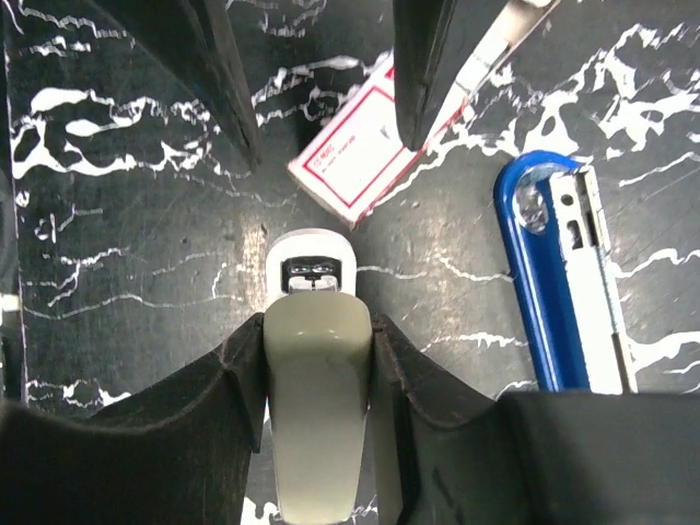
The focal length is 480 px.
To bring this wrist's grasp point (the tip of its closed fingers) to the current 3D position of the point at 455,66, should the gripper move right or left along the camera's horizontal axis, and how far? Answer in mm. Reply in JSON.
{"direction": "right", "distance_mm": 37}

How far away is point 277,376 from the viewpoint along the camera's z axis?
0.118 metres

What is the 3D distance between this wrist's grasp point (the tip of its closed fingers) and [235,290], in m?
0.072

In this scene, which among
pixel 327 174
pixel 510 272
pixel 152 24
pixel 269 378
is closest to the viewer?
pixel 152 24

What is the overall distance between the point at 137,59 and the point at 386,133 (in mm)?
121

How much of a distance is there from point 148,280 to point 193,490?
0.158 metres

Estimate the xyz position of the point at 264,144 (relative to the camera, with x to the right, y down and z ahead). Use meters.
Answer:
(-0.038, -0.052, 0.208)

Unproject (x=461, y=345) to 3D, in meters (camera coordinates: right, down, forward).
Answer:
(0.047, 0.035, 0.203)

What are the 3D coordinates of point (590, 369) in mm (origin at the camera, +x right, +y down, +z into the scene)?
(88, 39, 173)

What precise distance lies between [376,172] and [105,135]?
4.96 inches

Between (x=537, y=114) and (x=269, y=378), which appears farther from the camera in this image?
(x=537, y=114)

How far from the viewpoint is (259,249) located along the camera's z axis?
20.7 cm

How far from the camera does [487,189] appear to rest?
7.99 inches

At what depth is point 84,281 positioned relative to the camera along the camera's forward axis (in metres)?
0.211

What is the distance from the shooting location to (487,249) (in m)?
0.203

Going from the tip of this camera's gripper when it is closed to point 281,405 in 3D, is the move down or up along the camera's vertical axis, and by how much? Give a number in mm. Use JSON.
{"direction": "down", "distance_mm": 18}

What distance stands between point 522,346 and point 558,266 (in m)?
0.041

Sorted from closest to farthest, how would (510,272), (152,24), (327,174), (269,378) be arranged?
1. (152,24)
2. (269,378)
3. (327,174)
4. (510,272)

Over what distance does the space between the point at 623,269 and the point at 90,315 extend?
23.4 centimetres

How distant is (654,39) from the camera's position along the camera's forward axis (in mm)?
200

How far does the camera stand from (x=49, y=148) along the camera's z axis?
21.3cm

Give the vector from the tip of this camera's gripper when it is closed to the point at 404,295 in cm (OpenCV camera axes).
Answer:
(3.3, -0.5, 5.5)

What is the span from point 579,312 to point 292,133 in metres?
0.136

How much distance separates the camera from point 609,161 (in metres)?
0.201

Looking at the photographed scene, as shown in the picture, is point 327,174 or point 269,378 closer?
point 269,378

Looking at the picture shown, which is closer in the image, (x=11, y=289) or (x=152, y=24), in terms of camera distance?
(x=152, y=24)

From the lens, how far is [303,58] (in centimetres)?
20.8
